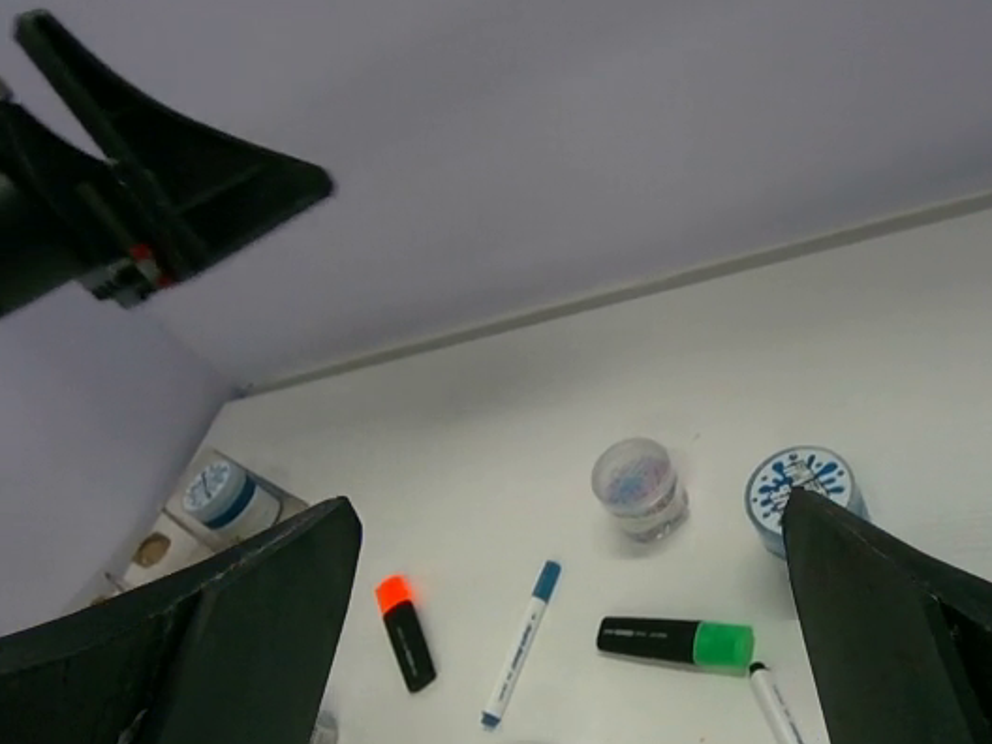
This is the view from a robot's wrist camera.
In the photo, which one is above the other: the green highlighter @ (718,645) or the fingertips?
the fingertips
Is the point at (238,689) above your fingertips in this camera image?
no
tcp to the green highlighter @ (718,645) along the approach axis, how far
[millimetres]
approx. 98 mm
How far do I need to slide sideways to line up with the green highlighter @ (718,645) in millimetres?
right: 79 mm
